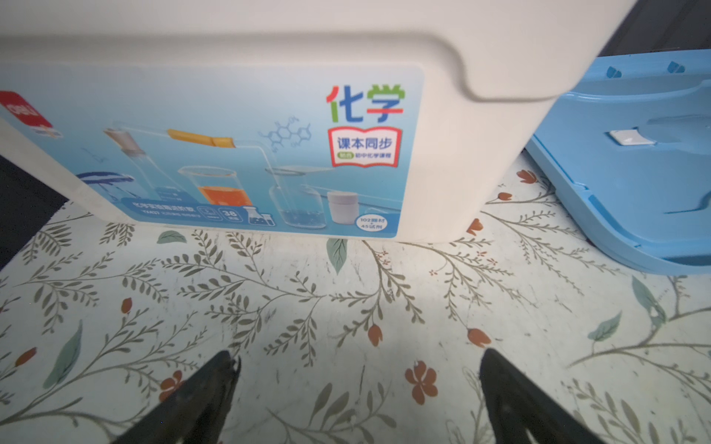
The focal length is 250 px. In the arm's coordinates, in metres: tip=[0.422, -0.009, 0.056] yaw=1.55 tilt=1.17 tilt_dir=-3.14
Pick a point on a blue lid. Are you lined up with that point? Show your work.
Blue lid: at (635, 191)
Going straight down, the gripper lands at: (358, 387)
Error right in the picture ≈ 0.211 m
Error up in the picture ≈ 0.112 m
Picture right, in the arm's axes = (cos(yaw), sin(yaw)) = (cos(1.55), sin(1.55)) = (0.021, 1.000)
Picture up, in the arm's axes = (-sin(yaw), cos(yaw)) = (-1.000, 0.021)
Move = error right × picture right + error up × picture up = 0.211 × (0.021, 1.000) + 0.112 × (-1.000, 0.021) = (-0.108, 0.213) m
Goal = tip + move = (0.422, -0.009) + (-0.108, 0.213) = (0.314, 0.204) m
Distance to move = √((-0.108)² + 0.213²) = 0.239 m
Lined up (within 0.02 m)? 0.239 ≥ 0.02, so no
